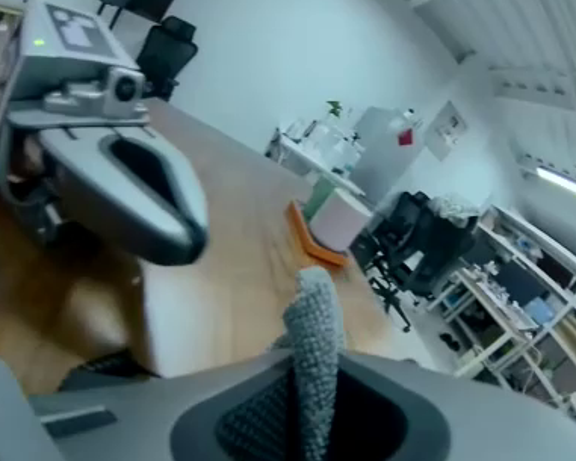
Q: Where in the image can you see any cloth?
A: column 316, row 346
